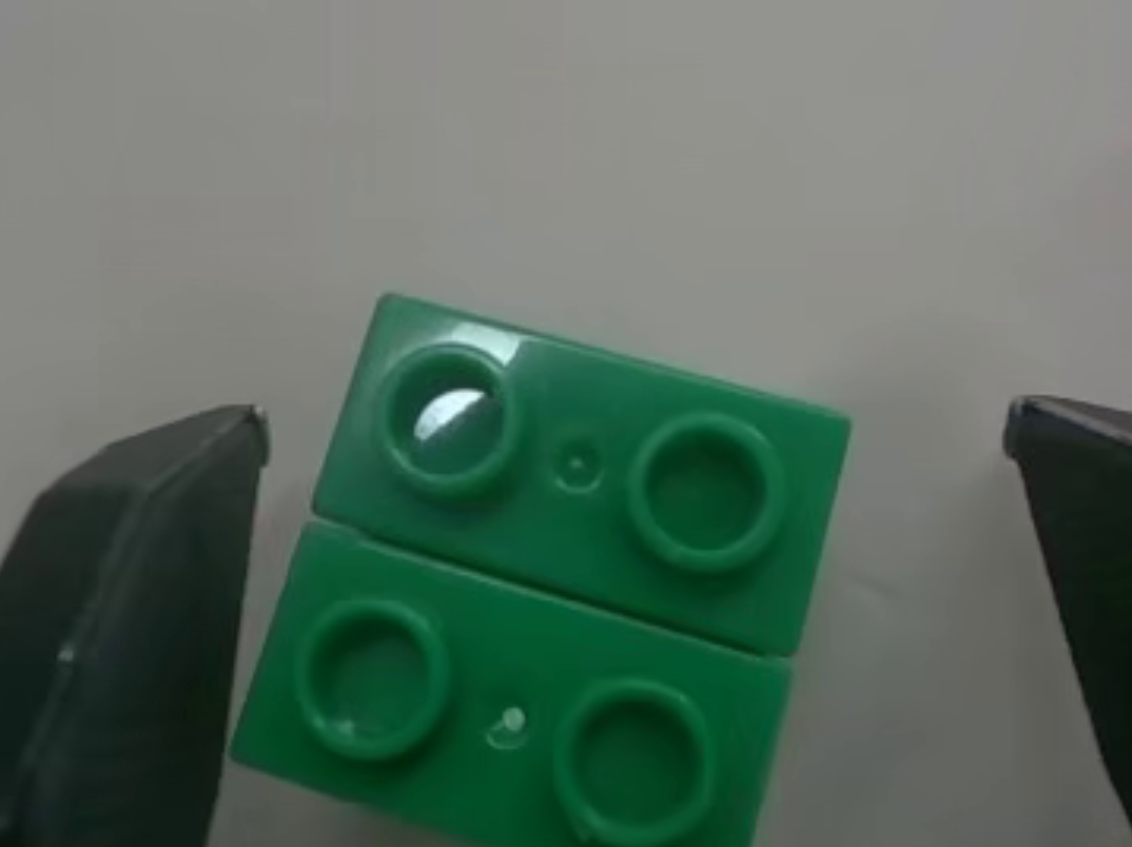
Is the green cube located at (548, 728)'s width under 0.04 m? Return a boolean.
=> true
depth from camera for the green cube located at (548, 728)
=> Maybe 9 cm.
